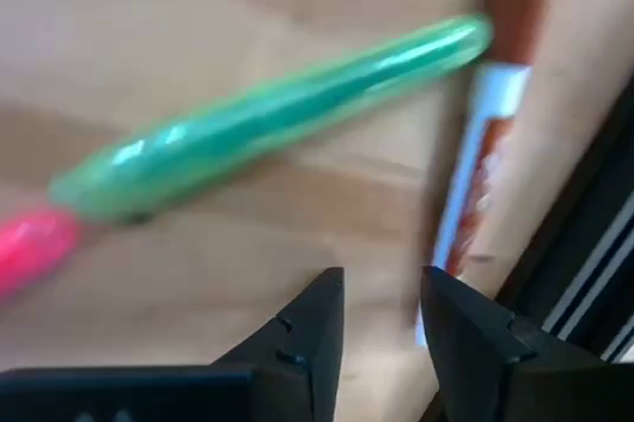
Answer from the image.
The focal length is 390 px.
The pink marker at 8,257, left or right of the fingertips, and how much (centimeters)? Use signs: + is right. -7.4
